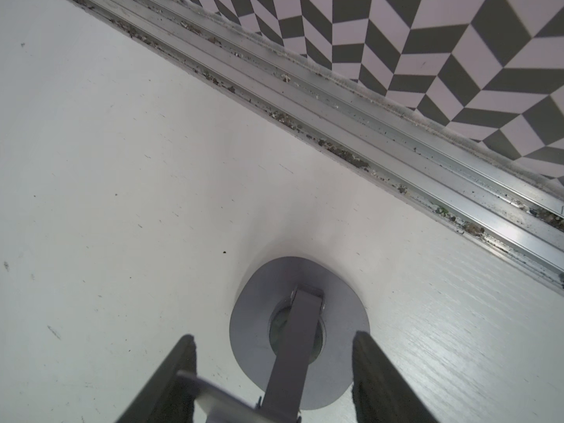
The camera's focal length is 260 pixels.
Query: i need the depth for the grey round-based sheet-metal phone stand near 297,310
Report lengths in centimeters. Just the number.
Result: 14.0
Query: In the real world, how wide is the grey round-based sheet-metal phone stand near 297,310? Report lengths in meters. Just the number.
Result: 0.087
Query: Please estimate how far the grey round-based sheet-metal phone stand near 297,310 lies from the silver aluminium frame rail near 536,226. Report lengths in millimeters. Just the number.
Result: 179
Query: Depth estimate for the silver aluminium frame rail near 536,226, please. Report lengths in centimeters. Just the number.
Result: 18.0
